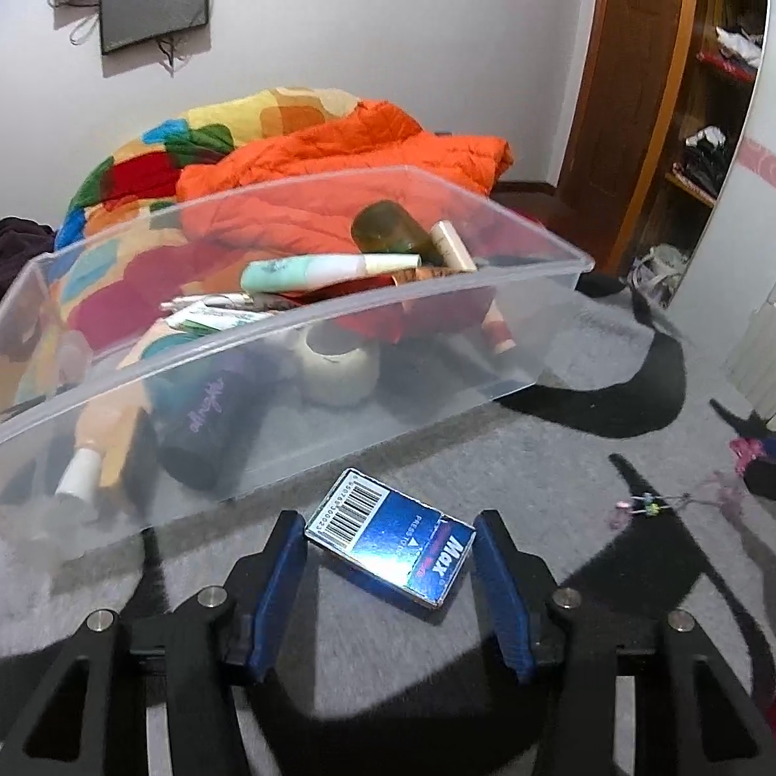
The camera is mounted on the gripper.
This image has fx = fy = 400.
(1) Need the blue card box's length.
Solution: Roughly 1.9 inches.
